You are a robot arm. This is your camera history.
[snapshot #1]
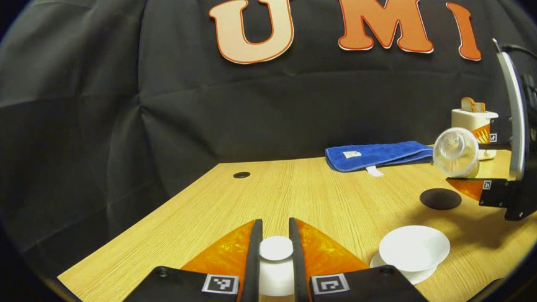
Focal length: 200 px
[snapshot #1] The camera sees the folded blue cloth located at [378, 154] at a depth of 22.0 inches.
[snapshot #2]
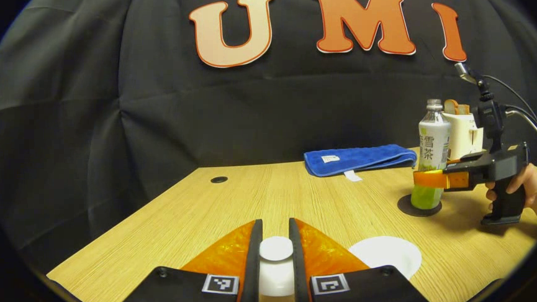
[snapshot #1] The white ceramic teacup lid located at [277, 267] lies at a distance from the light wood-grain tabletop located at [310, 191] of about 15.3 inches.
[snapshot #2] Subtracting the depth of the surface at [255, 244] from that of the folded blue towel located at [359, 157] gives 18.3 inches.
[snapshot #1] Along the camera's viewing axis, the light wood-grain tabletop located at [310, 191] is 18.5 inches out.
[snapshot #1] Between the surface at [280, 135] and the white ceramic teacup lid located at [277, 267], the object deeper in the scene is the surface at [280, 135].
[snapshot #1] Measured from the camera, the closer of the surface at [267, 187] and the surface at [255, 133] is the surface at [267, 187].
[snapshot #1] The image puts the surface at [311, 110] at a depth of 24.7 inches.
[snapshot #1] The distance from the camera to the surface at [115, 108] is 19.3 inches.
